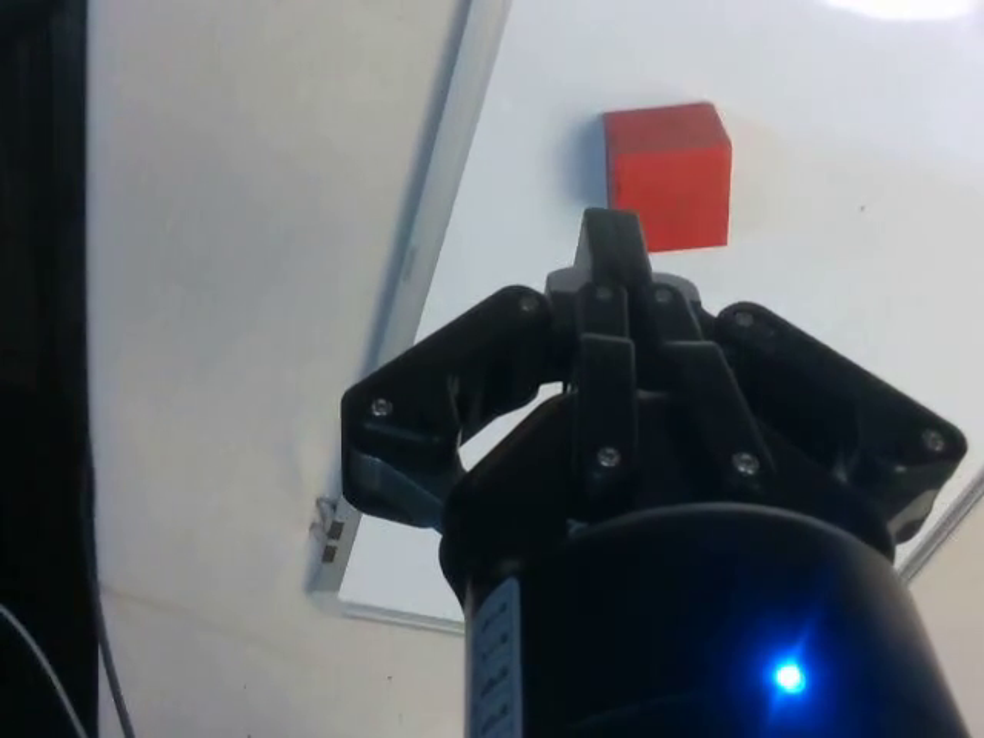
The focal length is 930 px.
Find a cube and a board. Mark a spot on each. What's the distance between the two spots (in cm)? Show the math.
Cube: at (664, 174), depth ~ 39.7 cm
Board: at (863, 232), depth ~ 47.7 cm
Offset in the image plane ~ 11.5 cm
Depth offset = 47.7 - 39.7 = 8.0 cm
Distance = sqrt(offset in the image plane**2 + depth offset**2) = sqrt(11.5**2 + 8.0**2) = 14.0 cm
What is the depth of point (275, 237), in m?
0.487
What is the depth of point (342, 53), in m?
0.426
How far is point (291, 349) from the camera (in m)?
0.533
